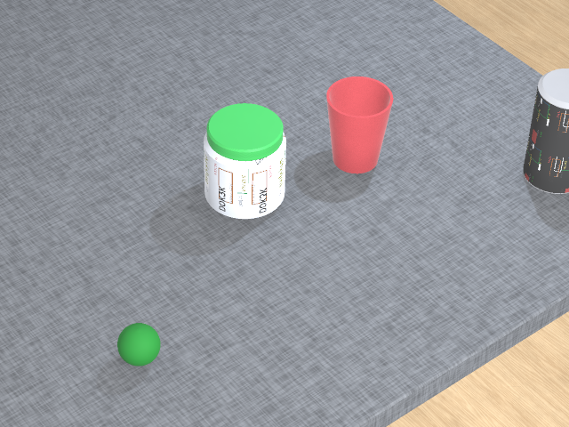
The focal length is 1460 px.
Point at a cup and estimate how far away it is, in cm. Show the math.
Pixel: (356, 132)
Edges: (359, 76), (359, 173)
Size in pixels = 173 - 76 = 97 px
Physical size ≈ 10.2 cm
Distance = focal length * physical size / size in pixels = 1460 * 10.2 / 97 = 153.5 cm
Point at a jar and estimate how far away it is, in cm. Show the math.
Pixel: (244, 161)
Edges: (244, 103), (244, 218)
Size in pixels = 218 - 103 = 115 px
Physical size ≈ 11.7 cm
Distance = focal length * physical size / size in pixels = 1460 * 11.7 / 115 = 148.5 cm
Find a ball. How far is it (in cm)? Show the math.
Pixel: (139, 344)
Edges: (123, 359), (153, 329)
Size in pixels = sqrt((153 - 123)^2 + (359 - 329)^2) = 42 px
Physical size ≈ 3.9 cm
Distance = focal length * physical size / size in pixels = 1460 * 3.9 / 42 = 135.6 cm
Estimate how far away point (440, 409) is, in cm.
231.1
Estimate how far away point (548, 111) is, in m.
1.470
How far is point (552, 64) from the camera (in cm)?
298.0
